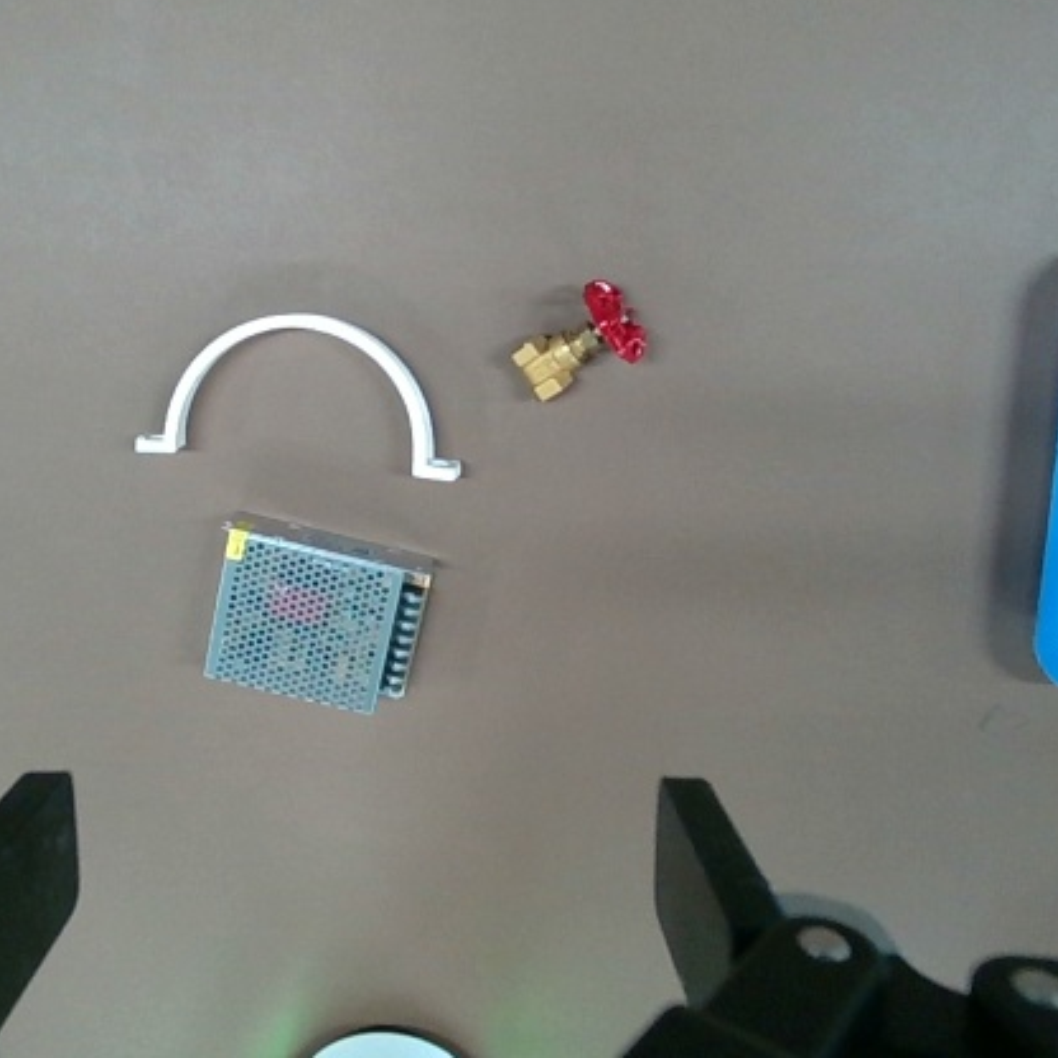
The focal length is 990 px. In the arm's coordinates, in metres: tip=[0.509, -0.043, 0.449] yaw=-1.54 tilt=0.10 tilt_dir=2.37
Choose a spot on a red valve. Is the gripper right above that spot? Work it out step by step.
Red valve: at (619, 331)
Where the gripper would land: (463, 443)
Offset right in the picture ~ 0.089 m
Offset up in the picture ~ 0.069 m
Picture right, in the arm's axes = (cos(yaw), sin(yaw)) = (cos(-1.54), sin(-1.54)) = (0.031, -1.000)
Picture up, in the arm's axes = (-sin(yaw), cos(yaw)) = (1.000, 0.031)
Move = offset right * picture right + offset up * picture up = 0.089 * (0.031, -1.000) + 0.069 * (1.000, 0.031) = (0.072, -0.087) m
New position = tip + move = (0.509, -0.043) + (0.072, -0.087) = (0.581, -0.130) m
Distance to move = sqrt(0.072**2 + (-0.087)**2) = 0.113 m
Lined up (within 0.02 m)? 0.113 >= 0.02, so no
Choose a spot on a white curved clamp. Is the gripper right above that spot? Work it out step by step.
White curved clamp: at (423, 436)
Where the gripper would land: (463, 443)
Offset right in the picture ~ -0.024 m
Offset up in the picture ~ 0.008 m
Picture right, in the arm's axes = (cos(yaw), sin(yaw)) = (cos(-1.54), sin(-1.54)) = (0.031, -1.000)
Picture up, in the arm's axes = (-sin(yaw), cos(yaw)) = (1.000, 0.031)
Move = offset right * picture right + offset up * picture up = -0.024 * (0.031, -1.000) + 0.008 * (1.000, 0.031) = (0.007, 0.024) m
New position = tip + move = (0.509, -0.043) + (0.007, 0.024) = (0.516, -0.019) m
Distance to move = sqrt(0.007**2 + 0.024**2) = 0.025 m
Lined up (within 0.02 m)? 0.025 >= 0.02, so no
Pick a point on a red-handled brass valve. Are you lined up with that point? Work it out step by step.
Red-handled brass valve: at (548, 359)
Where the gripper would land: (463, 443)
Offset right in the picture ~ 0.051 m
Offset up in the picture ~ 0.053 m
Picture right, in the arm's axes = (cos(yaw), sin(yaw)) = (cos(-1.54), sin(-1.54)) = (0.031, -1.000)
Picture up, in the arm's axes = (-sin(yaw), cos(yaw)) = (1.000, 0.031)
Move = offset right * picture right + offset up * picture up = 0.051 * (0.031, -1.000) + 0.053 * (1.000, 0.031) = (0.055, -0.049) m
New position = tip + move = (0.509, -0.043) + (0.055, -0.049) = (0.564, -0.092) m
Distance to move = sqrt(0.055**2 + (-0.049)**2) = 0.074 m
Lined up (within 0.02 m)? 0.074 >= 0.02, so no
